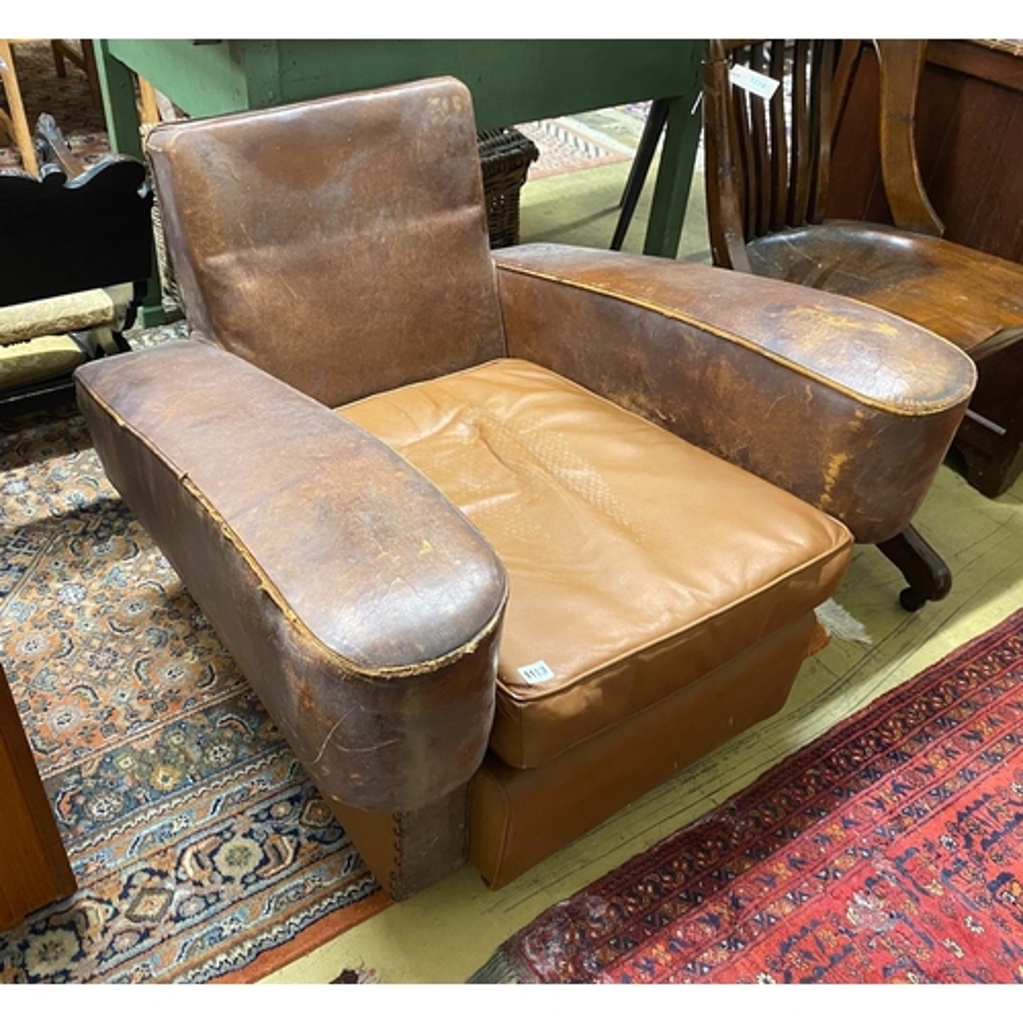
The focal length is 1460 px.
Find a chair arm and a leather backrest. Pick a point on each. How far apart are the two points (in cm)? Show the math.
Chair arm: at (751, 373), depth ≈ 186.9 cm
Leather backrest: at (334, 238), depth ≈ 195.0 cm
Gap across the image ≈ 57.5 cm
Depth gap = 195.0 - 186.9 = 8.1 cm
Total distance = √(gap across the image² + depth gap²) = √(57.5² + 8.1²) = 58.1 cm
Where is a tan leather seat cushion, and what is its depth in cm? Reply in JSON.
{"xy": [604, 545], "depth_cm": 177.7}
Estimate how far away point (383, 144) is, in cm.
196.0
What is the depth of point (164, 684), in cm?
208.7
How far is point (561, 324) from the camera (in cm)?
208.5
